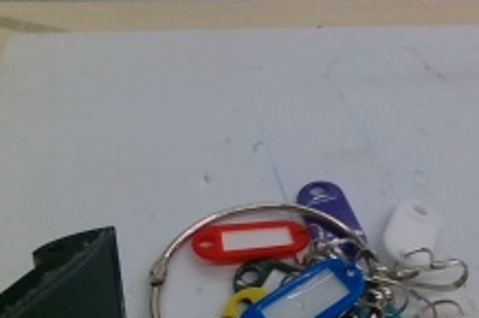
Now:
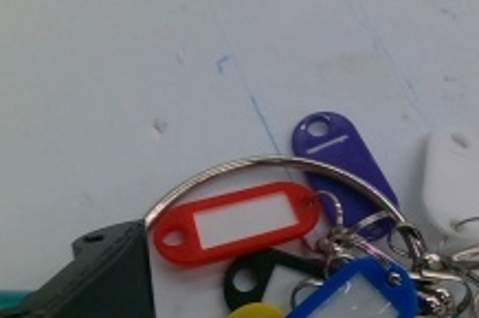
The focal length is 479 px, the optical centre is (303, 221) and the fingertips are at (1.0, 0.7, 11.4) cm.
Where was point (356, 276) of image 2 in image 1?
[325, 270]
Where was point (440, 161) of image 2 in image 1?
[401, 219]
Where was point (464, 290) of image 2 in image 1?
[405, 296]
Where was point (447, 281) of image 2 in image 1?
[391, 285]
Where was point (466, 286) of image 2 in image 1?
[408, 295]
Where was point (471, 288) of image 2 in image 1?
[411, 298]
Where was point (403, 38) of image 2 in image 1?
[388, 143]
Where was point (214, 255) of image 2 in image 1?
[231, 256]
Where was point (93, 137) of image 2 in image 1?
[162, 180]
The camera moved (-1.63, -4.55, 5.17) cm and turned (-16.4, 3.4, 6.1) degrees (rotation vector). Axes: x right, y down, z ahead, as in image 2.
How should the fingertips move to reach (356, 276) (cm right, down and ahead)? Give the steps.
Same point in image 1: (325, 270)
Lens distortion: small
Without the rotation = (325, 270) rotated by (16.4, -3.4, -6.1) degrees = (294, 131)
Disparity in y = 131 - 276 = -145 px
Pixels from centre = 131 - 221 = -90 px
Depth = (focal length * move down - pixels from centre * move ahead) / disparity = (479 * (-4.55) - (-90) * 5.17) / (-145) = (-2179.45 - (-465.3)) / (-145) = -1714.15 / (-145) = 11.8 cm
Right of the camera = (x - centre x) * depth / focal length = (356 - 303) * 11.8 / 479 = 1.3 cm
Down from the camera = (y - centre y) * depth / focal length = (276 - 221) * 11.8 / 479 = 1.4 cm
Offset = (right, down, depth) - fingertips = (1.3, 1.4, 11.8) - (1.0, 0.7, 11.4) = (0.3, 0.7, 0.4) cm
Between the fingers? yes
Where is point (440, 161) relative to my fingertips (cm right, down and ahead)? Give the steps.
Same point in image 1: (401, 219)
Lens distortion: small
Without the rotation = (401, 219) rotated by (16.4, -3.4, -6.1) degrees = (367, 69)
Disparity in y = 69 - 161 = -92 px
Pixels from centre = 69 - 221 = -152 px
Depth = (focal length * move down - pixels from centre * move ahead) / disparity = (479 * (-4.55) - (-152) * 5.17) / (-92) = (-2179.45 - (-785.84)) / (-92) = -1393.61 / (-92) = 15.1 cm
Right of the camera = (x - centre x) * depth / focal length = (440 - 303) * 15.1 / 479 = 4.3 cm
Down from the camera = (y - centre y) * depth / focal length = (161 - 221) * 15.1 / 479 = -1.9 cm
Offset = (right, down, depth) - fingertips = (4.3, -1.9, 15.1) - (1.0, 0.7, 11.4) = (3.3, -2.6, 3.7) cm
Between the fingers? no
